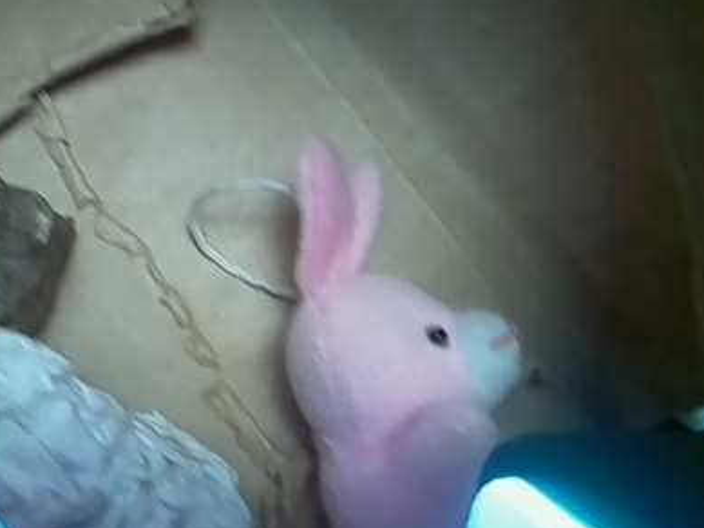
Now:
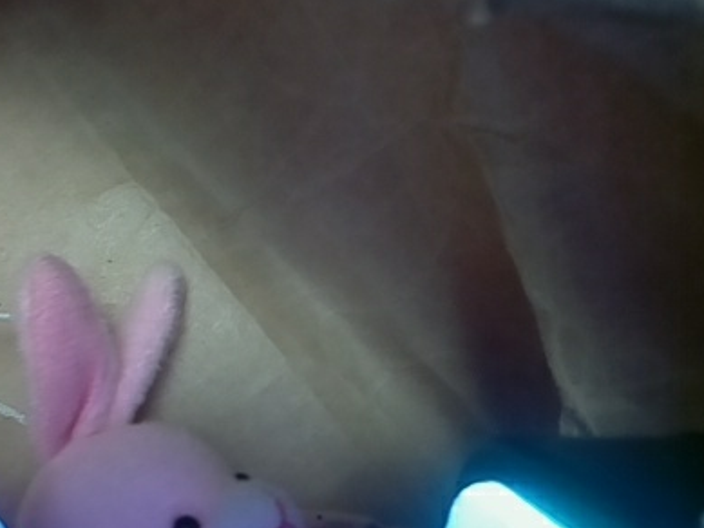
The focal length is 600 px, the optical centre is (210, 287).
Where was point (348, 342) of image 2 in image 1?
[507, 232]
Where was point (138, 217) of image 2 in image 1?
[341, 122]
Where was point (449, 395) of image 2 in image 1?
[588, 276]
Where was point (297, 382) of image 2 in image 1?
[466, 262]
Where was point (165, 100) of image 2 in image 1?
[365, 28]
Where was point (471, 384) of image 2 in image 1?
[606, 267]
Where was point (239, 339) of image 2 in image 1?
[421, 224]
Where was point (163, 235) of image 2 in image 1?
[361, 138]
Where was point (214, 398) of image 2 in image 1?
[400, 271]
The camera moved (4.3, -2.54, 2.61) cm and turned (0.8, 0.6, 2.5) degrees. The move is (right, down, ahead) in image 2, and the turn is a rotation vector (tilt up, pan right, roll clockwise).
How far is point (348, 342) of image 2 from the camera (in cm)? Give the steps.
In image 1: (507, 232)
Lens distortion: small
Corrected for the turn = (507, 232) rotated by (-0.8, -0.6, -2.5) degrees = (496, 228)
Disparity in x = 496 − 348 = 148 px
Pixels from centre = 496 − 210 = 286 px
Depth = (focal length × move right − pixels from centre × move ahead) / disparity = (600 × 4.3 − 286 × 2.61) / 148 = (2580 − 746.46) / 148 = 1833.54 / 148 = 12.4 cm
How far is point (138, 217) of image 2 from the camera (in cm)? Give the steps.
In image 1: (341, 122)
Lens distortion: small
Corrected for the turn = (341, 122) rotated by (-0.8, -0.6, -2.5) degrees = (327, 126)
Disparity in x = 327 − 138 = 189 px
Pixels from centre = 327 − 210 = 117 px
Depth = (focal length × move right − pixels from centre × move ahead) / disparity = (600 × 4.3 − 117 × 2.61) / 189 = (2580 − 305.37) / 189 = 2274.63 / 189 = 12.0 cm
